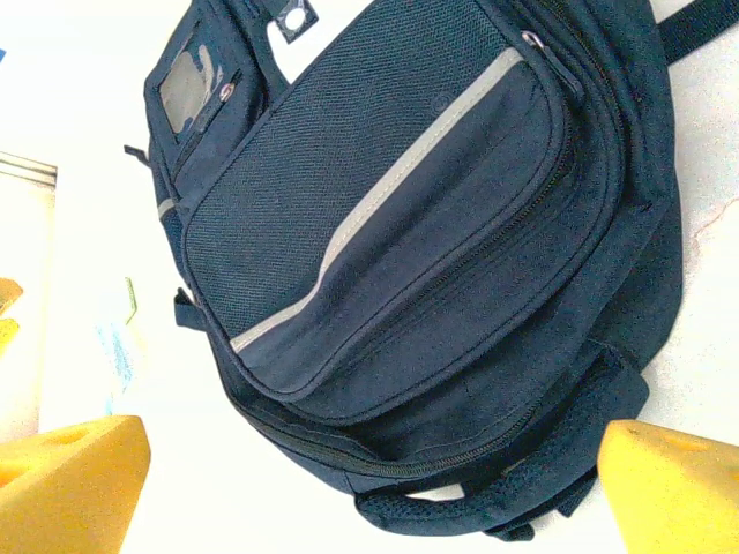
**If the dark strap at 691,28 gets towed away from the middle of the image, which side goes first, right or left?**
right

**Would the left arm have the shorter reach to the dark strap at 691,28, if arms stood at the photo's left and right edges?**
no

